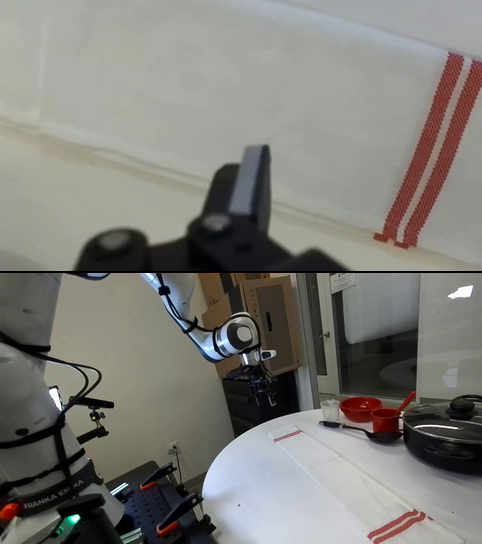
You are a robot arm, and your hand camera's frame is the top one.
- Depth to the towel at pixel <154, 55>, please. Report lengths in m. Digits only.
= 0.364
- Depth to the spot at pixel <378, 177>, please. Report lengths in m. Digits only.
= 0.361
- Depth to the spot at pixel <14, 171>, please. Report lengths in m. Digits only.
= 0.432
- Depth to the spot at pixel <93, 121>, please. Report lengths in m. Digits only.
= 0.396
